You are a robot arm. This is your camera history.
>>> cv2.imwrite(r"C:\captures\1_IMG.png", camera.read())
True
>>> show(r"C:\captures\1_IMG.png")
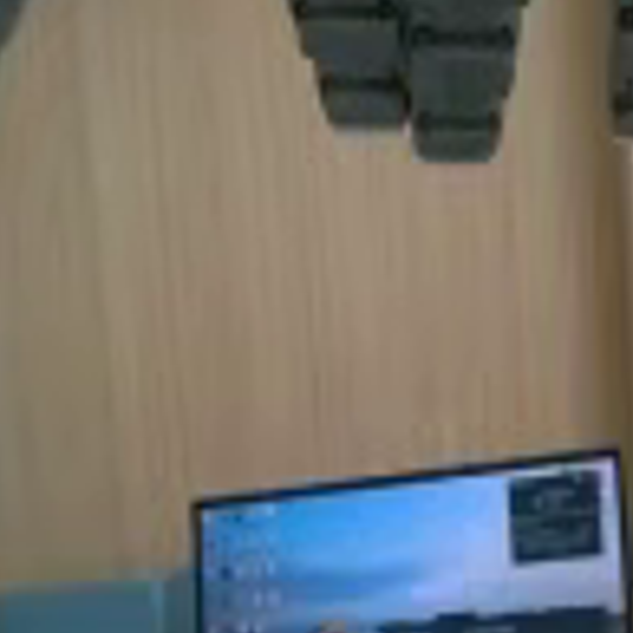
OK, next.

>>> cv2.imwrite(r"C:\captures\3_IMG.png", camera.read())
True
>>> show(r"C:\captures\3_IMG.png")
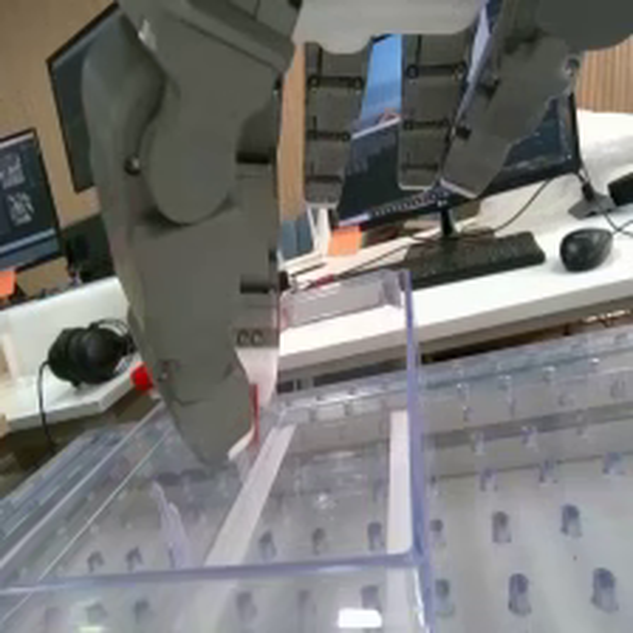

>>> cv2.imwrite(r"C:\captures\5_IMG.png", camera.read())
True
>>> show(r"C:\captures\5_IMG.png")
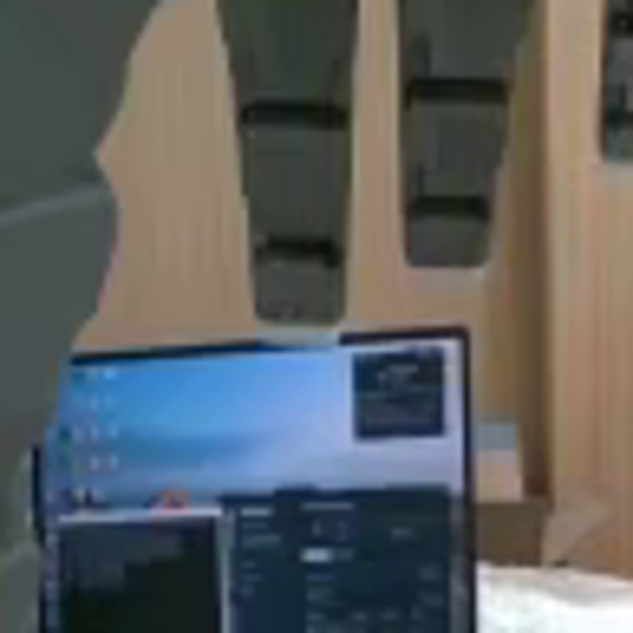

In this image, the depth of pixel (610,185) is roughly 2.45 m.
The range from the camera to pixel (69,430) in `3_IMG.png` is 0.72 m.
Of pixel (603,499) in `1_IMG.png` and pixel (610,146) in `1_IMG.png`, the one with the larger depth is pixel (610,146) in `1_IMG.png`.
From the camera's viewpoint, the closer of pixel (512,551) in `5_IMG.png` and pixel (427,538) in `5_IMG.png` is pixel (427,538) in `5_IMG.png`.
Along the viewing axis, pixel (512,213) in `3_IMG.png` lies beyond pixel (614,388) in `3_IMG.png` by 0.81 m.
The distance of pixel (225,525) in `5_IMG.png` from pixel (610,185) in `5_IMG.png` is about 1.72 m.
